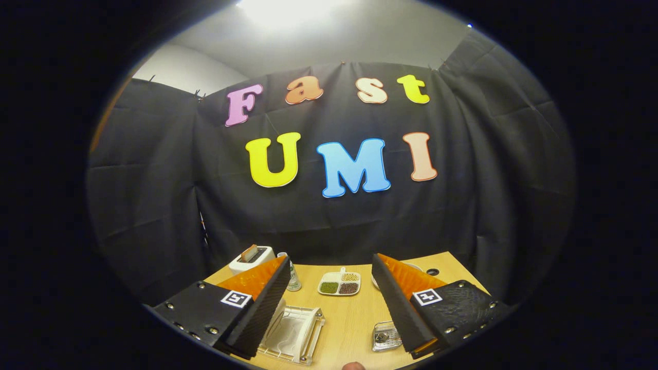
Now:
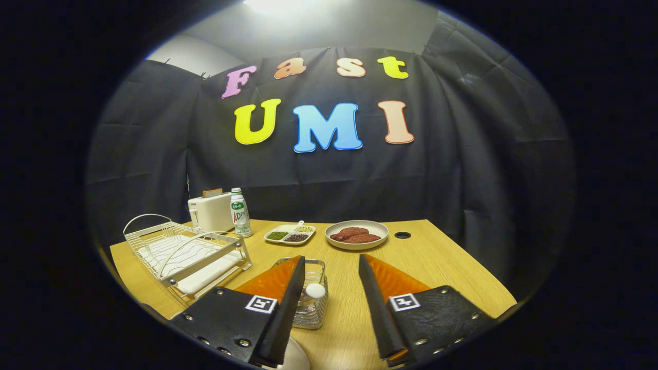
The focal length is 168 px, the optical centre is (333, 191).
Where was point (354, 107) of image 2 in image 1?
[381, 143]
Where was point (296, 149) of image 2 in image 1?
[325, 194]
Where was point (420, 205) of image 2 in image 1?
[439, 236]
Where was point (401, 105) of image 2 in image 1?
[425, 137]
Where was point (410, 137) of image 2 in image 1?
[434, 173]
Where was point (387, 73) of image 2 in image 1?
[409, 97]
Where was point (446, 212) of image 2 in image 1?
[461, 239]
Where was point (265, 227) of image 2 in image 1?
[308, 276]
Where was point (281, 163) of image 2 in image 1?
[310, 207]
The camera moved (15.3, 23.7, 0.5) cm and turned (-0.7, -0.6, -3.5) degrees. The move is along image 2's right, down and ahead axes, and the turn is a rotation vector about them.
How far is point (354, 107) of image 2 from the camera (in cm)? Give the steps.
In image 1: (381, 143)
Lens distortion: too large to triangulate
Estimated depth ~ 78.4 cm
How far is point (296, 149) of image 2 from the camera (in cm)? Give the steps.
In image 1: (325, 194)
Lens distortion: too large to triangulate
Estimated depth ~ 80.7 cm
